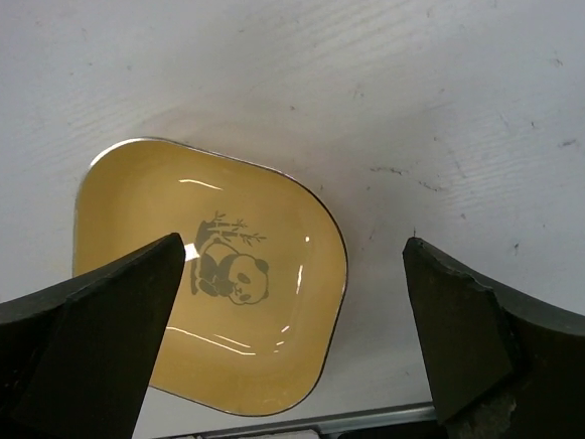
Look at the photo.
How much do the fingers need to go left or right to get in line with the yellow plate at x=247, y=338? Use a full sentence.
Answer:
The sideways correction needed to align the end effector with the yellow plate is 3.2 cm to the left.
Along the gripper's pointing direction, how far is the fingertip plane from the yellow plate? Use a full sentence.
Answer:
The yellow plate lies ahead of the gripper tips, along the gripper axis, by 0.6 cm.
